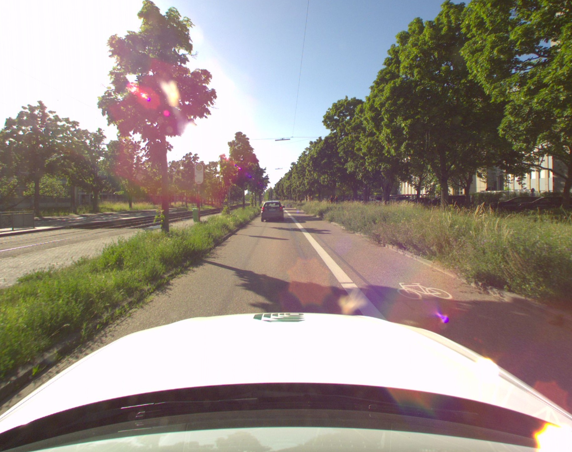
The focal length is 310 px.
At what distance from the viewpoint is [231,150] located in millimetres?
30654

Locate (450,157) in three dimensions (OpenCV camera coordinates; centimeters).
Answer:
(1191, -493, 2232)

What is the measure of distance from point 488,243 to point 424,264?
200 centimetres

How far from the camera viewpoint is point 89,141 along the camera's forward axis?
42857 millimetres

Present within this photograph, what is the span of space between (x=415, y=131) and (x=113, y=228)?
19048 mm

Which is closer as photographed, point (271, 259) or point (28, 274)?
point (28, 274)

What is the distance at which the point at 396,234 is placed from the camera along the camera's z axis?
8576 mm

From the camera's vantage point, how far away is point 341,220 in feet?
52.0

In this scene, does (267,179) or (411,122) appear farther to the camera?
(267,179)

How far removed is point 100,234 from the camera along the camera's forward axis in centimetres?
1466

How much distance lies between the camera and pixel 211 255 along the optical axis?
8.70 m

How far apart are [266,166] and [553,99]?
60.0m

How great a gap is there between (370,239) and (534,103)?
19.7 feet

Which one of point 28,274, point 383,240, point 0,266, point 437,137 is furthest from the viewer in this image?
point 437,137

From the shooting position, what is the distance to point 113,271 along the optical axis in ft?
20.0

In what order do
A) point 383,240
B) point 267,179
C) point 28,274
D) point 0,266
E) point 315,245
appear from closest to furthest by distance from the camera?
1. point 28,274
2. point 0,266
3. point 383,240
4. point 315,245
5. point 267,179

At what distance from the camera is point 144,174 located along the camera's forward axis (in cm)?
5717

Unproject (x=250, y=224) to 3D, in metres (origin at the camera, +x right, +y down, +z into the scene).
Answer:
(-2.32, -0.13, 19.84)

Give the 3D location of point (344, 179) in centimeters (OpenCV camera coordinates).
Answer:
(774, -623, 4091)

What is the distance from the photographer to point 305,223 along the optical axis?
20.0 metres

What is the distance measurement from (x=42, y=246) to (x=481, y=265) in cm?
1282

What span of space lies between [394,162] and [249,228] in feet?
58.2

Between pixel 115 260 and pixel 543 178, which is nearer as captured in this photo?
pixel 115 260
